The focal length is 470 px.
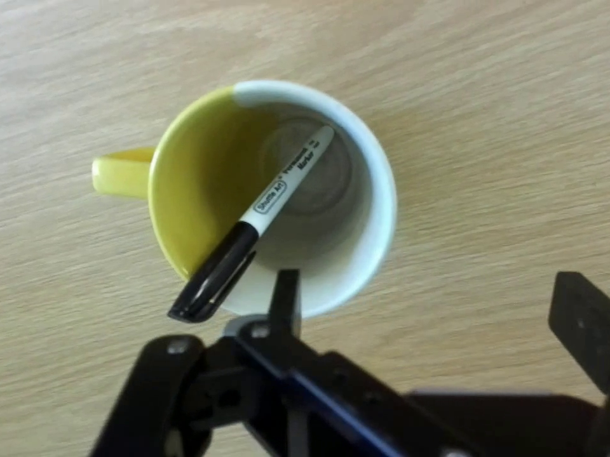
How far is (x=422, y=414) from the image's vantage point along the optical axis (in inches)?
3.03

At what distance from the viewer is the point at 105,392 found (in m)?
0.36

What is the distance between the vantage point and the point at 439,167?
275mm

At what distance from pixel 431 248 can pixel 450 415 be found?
214mm

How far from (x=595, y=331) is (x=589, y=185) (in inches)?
6.79

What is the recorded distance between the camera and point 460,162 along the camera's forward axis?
0.27m

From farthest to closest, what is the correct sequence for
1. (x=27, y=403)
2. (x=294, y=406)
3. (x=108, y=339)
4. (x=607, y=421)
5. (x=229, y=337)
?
(x=27, y=403)
(x=108, y=339)
(x=229, y=337)
(x=294, y=406)
(x=607, y=421)

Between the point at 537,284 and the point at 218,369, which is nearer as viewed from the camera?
the point at 218,369

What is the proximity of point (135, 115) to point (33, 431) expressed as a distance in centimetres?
27.1

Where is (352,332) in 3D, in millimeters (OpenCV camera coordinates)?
(33, 72, 322)

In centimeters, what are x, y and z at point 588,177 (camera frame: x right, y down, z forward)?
(16.8, -3.0, 26.4)

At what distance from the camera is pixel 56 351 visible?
357 mm

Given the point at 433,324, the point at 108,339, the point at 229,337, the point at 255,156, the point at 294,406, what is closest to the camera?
the point at 294,406

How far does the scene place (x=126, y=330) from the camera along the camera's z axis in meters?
0.34

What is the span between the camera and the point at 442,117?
26.5 centimetres

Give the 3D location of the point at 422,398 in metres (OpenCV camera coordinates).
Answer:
(0.024, 0.035, 0.093)

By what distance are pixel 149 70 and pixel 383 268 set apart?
0.608 ft

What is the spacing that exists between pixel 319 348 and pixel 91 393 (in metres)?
0.18

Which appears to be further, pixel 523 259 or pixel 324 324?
pixel 324 324

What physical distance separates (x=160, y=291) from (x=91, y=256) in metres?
0.05

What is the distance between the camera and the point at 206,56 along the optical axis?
271 millimetres

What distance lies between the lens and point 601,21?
0.24 metres
